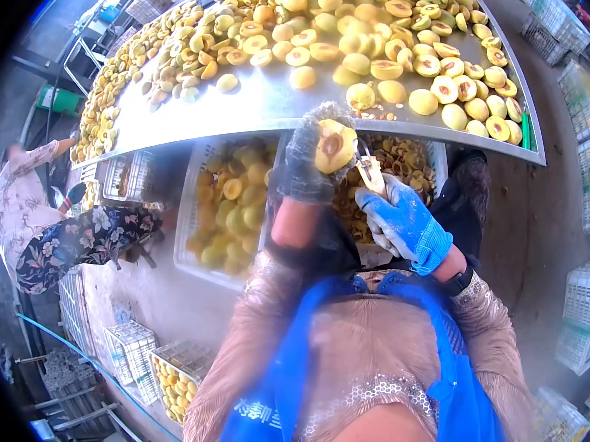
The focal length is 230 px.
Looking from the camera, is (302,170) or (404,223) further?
(302,170)

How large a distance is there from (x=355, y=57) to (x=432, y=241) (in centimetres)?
43.4

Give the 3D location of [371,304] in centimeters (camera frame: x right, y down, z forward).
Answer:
(10.5, 11.7, 28.8)

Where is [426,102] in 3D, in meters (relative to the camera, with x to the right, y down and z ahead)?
(0.273, -0.259, 0.376)

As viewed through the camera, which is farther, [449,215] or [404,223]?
[449,215]

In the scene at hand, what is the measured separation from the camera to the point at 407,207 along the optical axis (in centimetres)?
23.0

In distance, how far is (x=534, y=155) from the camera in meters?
0.25

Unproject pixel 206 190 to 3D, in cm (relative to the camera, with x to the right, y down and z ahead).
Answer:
(-31.7, -11.0, 76.3)

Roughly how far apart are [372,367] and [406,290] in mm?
163

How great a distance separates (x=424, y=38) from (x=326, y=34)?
316 millimetres

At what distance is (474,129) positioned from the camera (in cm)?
34.0

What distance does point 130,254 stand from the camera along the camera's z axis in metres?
1.28

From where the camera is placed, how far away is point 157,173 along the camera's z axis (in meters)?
1.05

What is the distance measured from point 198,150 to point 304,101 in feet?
1.39

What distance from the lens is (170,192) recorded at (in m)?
1.10

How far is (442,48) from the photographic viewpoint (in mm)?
339

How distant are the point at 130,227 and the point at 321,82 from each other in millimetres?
929

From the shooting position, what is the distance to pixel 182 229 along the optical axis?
74.7 centimetres

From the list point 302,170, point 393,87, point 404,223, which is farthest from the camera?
point 393,87

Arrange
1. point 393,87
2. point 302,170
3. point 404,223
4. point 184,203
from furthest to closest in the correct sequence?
point 184,203
point 393,87
point 302,170
point 404,223

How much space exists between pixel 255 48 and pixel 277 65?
113 mm

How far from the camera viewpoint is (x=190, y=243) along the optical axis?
0.78m
